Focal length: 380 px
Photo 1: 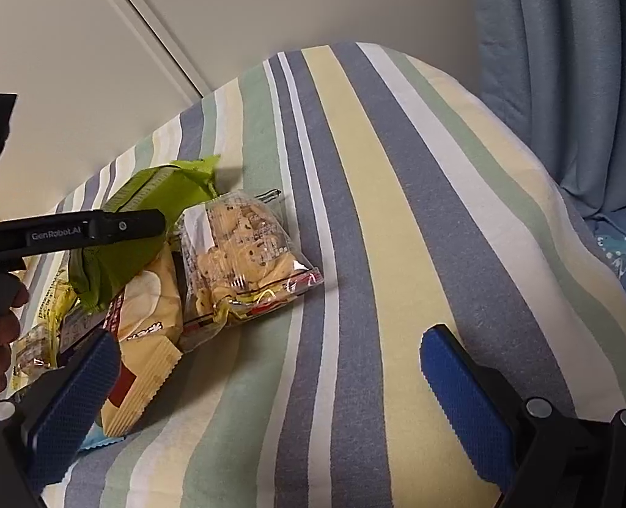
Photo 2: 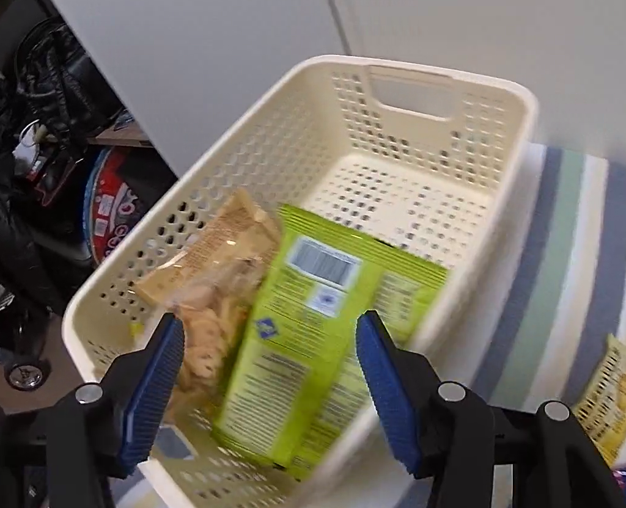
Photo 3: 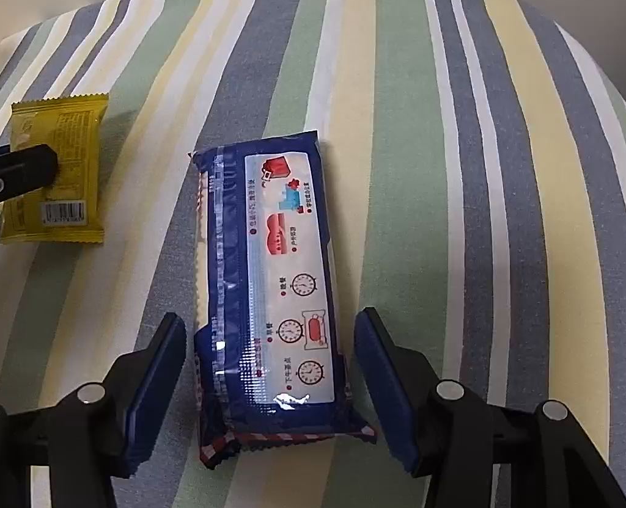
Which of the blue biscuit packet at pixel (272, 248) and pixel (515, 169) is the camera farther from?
Of the blue biscuit packet at pixel (272, 248) and pixel (515, 169), the one with the larger depth is pixel (515, 169).

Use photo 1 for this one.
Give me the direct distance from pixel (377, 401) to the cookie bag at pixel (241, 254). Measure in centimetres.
The segment joining pixel (377, 401) and the cookie bag at pixel (241, 254) has a length of 10.3 cm.

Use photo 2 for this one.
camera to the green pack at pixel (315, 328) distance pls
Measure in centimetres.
The distance between the lens and the green pack at pixel (315, 328) is 16.2 cm.

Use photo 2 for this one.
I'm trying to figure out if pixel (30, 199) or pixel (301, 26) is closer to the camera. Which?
Between pixel (30, 199) and pixel (301, 26), the one more in the foreground is pixel (301, 26).

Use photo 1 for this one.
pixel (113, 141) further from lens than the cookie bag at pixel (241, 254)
yes

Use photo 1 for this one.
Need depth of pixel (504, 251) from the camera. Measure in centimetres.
The estimated depth of pixel (504, 251) from the camera is 14.8 cm.

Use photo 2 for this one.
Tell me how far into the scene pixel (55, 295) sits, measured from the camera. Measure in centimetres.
Pixel (55, 295) lies at roughly 97.8 cm from the camera.

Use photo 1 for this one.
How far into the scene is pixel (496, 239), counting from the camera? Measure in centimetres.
From where the picture was taken, pixel (496, 239) is about 15.5 cm away.

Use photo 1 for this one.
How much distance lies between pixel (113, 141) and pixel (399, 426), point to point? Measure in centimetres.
The distance of pixel (113, 141) from pixel (399, 426) is about 45.4 cm.

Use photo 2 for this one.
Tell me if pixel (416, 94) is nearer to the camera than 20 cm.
no

